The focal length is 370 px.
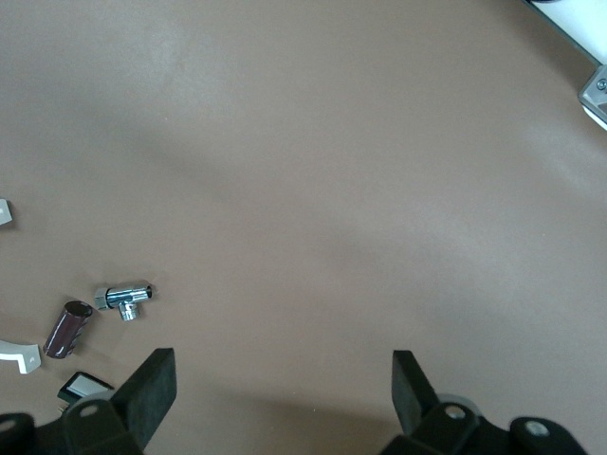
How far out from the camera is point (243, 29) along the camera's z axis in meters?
0.378

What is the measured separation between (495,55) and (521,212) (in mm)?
176

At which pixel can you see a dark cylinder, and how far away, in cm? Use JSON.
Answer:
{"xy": [67, 329], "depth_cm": 40.9}

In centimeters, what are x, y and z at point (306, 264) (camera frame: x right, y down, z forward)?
(0.0, 3.9, 42.8)

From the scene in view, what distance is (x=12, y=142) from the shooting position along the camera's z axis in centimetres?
39.3

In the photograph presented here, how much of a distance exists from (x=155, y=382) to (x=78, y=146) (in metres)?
0.360

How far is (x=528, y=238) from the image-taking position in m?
0.429

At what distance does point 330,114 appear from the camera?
1.301ft

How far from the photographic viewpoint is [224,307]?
0.434m

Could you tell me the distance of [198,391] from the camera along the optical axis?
17.86 inches

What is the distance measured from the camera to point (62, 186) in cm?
40.3

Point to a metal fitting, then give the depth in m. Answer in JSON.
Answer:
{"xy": [125, 298], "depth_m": 0.409}

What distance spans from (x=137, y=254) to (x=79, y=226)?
0.071 metres

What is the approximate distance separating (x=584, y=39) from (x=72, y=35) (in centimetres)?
53.4

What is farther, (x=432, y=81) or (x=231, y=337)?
(x=231, y=337)

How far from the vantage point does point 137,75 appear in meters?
0.384

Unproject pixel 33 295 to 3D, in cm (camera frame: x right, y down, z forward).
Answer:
(-31.8, 7.4, 42.5)

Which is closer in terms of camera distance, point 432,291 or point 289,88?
point 289,88
